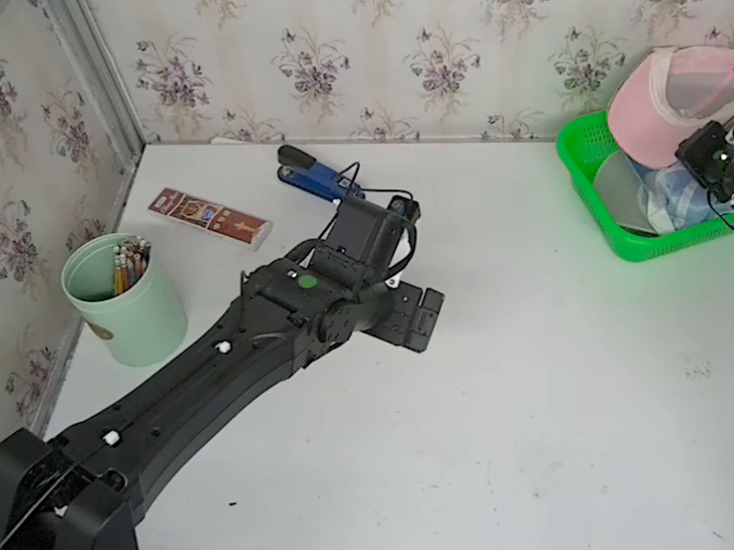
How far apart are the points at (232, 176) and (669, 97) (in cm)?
70.7
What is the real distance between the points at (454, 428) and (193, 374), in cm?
48.9
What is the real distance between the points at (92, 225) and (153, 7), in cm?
35.1
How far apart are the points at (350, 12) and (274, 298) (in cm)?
63.1
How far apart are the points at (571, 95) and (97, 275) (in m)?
0.761
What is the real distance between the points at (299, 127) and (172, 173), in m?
0.219
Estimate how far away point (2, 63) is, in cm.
91.6
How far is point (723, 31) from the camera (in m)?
1.131
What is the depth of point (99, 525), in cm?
40.2
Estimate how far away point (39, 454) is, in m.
0.430
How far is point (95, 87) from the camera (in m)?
1.121
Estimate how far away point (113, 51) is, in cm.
112.4
